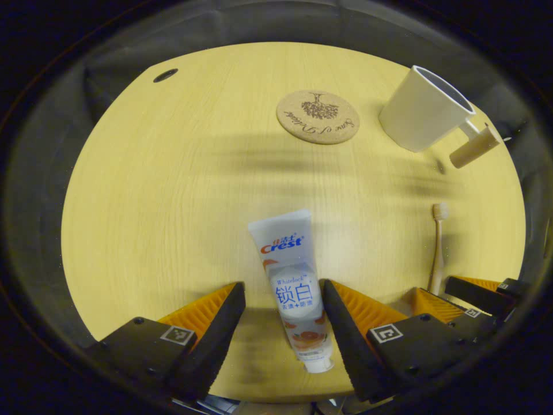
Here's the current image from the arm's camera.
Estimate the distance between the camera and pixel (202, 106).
159 mm
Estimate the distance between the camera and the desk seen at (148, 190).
147 mm
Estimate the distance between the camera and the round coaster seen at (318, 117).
154 mm
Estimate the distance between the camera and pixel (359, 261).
134 mm
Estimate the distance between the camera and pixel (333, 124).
152 mm
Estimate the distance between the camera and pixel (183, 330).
61 mm
